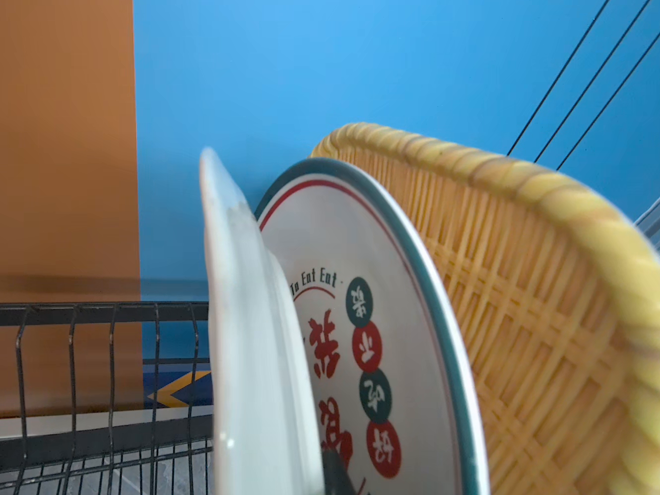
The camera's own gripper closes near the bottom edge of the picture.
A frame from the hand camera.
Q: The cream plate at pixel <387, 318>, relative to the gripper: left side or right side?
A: Right
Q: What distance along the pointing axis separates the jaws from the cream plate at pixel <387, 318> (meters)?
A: 0.033 meters
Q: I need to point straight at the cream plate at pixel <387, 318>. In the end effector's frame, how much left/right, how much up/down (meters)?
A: 0.029 meters to the right, then 0.027 meters up
